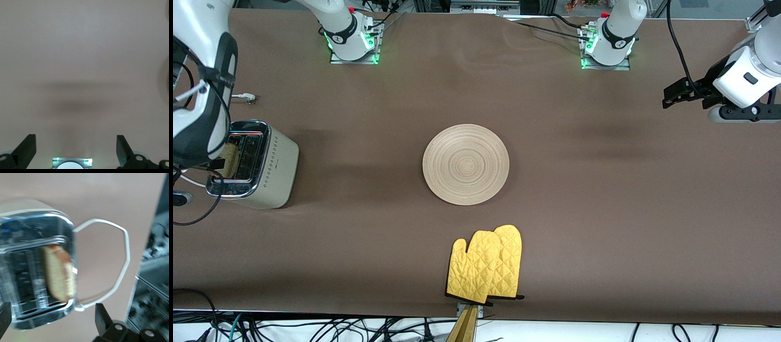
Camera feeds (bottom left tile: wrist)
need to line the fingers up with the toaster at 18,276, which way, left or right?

Left.

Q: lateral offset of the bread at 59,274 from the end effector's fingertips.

Right: 4 mm.

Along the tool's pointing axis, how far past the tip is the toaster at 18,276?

86 mm.

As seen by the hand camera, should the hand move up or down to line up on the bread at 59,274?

Up.

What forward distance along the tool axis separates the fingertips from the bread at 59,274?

74 mm.

